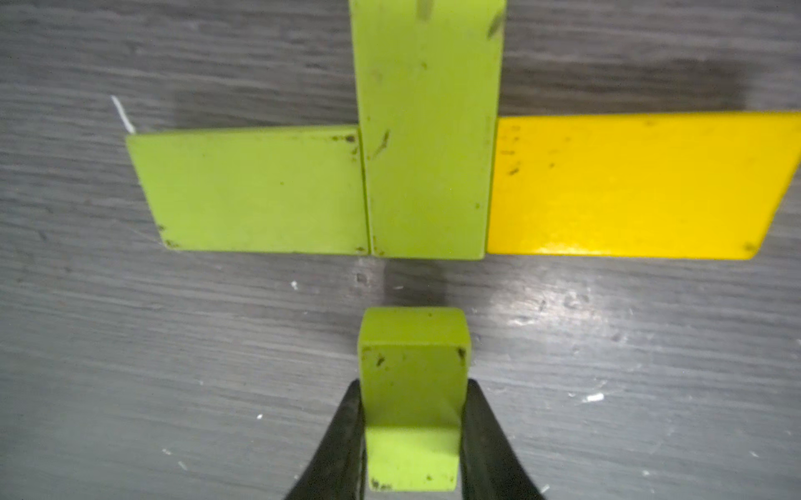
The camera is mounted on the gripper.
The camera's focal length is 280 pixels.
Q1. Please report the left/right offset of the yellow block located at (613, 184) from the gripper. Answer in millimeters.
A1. 45 right

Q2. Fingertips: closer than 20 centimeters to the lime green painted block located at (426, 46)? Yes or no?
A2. Yes

